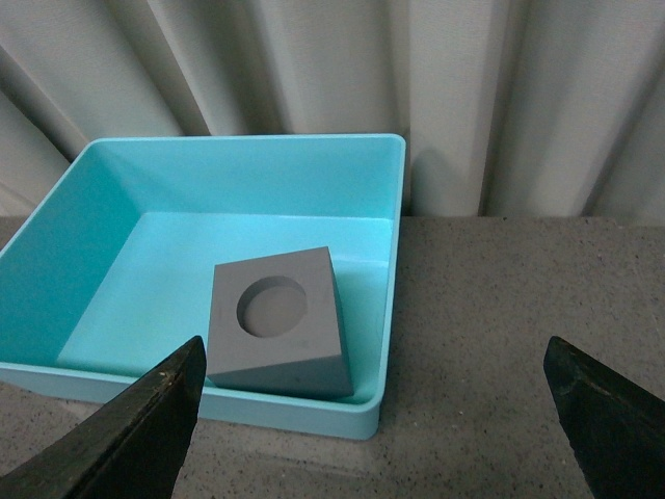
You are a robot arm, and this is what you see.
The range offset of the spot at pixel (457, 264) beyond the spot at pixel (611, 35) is 11cm.
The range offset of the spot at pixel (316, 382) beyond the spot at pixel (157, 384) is 21cm.
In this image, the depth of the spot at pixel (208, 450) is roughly 31cm.
